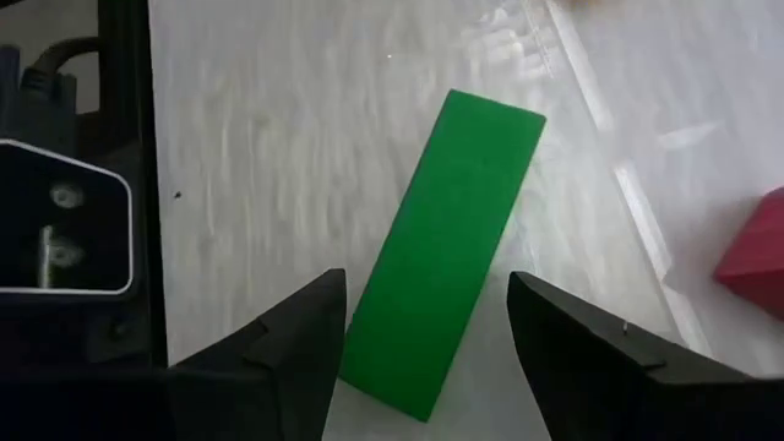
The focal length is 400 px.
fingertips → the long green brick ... 11 mm
